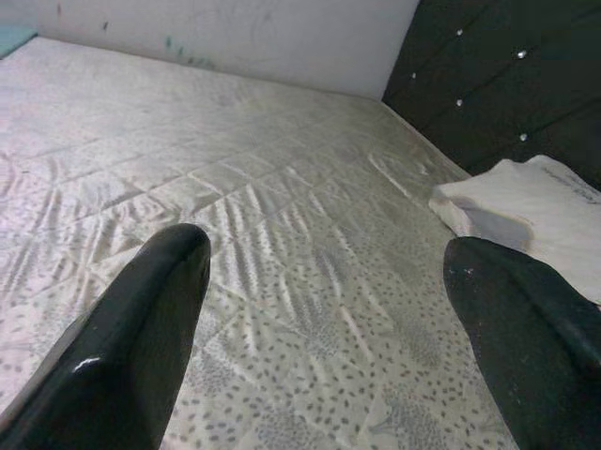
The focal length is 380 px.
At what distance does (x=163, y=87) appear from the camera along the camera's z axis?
102.2 centimetres

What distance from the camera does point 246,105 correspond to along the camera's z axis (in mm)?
1083

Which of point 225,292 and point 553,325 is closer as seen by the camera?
point 553,325

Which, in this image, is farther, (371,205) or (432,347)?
(371,205)

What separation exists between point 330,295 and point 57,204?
419 mm

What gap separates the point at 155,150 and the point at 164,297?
74.8 cm

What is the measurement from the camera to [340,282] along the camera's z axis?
0.59m

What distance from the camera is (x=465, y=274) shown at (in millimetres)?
94

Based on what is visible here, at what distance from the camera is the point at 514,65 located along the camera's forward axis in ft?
3.26

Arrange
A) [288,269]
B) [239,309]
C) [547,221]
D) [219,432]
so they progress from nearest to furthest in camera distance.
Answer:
[219,432] → [239,309] → [288,269] → [547,221]

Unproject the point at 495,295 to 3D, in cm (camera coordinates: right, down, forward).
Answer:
(4.0, 1.5, 8.0)

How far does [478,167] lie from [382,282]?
0.65 meters

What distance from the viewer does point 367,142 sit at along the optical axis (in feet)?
3.67

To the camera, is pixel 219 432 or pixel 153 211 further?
pixel 153 211

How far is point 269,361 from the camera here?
44.1 cm

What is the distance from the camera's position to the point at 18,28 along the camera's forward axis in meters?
1.04

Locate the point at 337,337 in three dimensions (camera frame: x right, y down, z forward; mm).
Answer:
(43, 146, 497)

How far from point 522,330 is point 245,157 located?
79.9 centimetres

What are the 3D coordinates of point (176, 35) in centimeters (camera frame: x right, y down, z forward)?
(-39.9, -59.1, 118.5)

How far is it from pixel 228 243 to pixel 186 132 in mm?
378

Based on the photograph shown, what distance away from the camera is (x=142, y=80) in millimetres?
1023

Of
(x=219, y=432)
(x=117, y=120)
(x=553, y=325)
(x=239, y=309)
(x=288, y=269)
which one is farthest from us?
(x=117, y=120)

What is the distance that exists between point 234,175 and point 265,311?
1.122 feet
